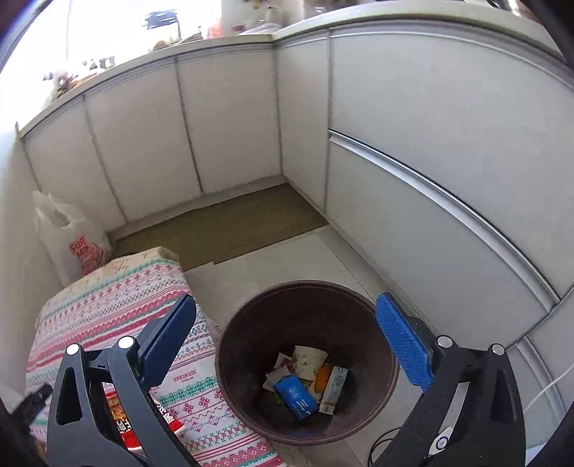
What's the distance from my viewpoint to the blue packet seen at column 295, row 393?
0.393 m.

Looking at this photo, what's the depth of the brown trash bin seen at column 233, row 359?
0.299 m.

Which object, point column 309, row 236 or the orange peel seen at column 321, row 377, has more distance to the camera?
Point column 309, row 236.

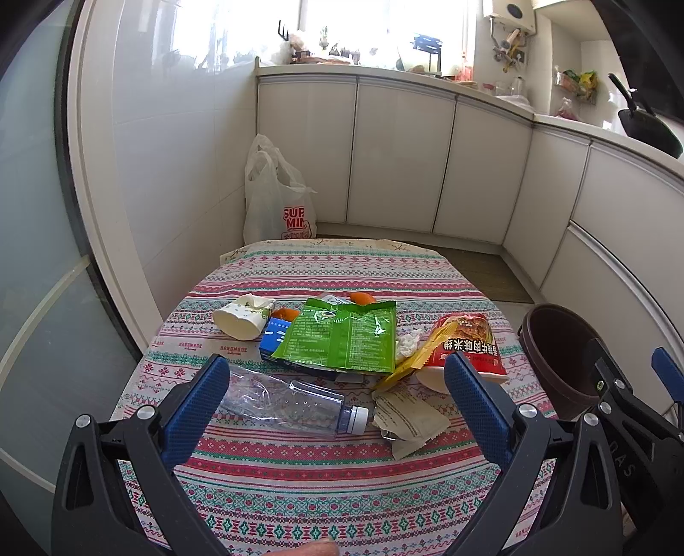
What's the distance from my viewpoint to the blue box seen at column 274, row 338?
0.325 m.

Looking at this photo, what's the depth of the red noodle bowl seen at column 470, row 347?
0.287 m.

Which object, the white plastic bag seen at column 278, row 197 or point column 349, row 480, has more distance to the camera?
The white plastic bag seen at column 278, row 197.

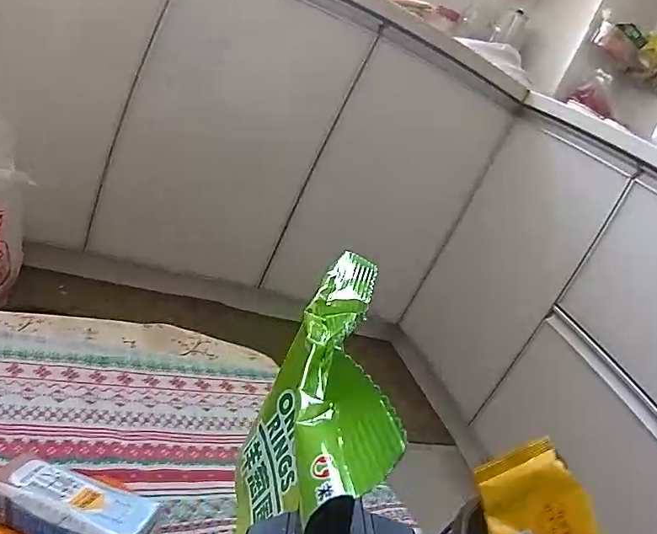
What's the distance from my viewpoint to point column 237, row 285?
1.159 m.

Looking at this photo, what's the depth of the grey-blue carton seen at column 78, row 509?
0.268 m.

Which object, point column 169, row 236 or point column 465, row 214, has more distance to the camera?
Point column 465, row 214.

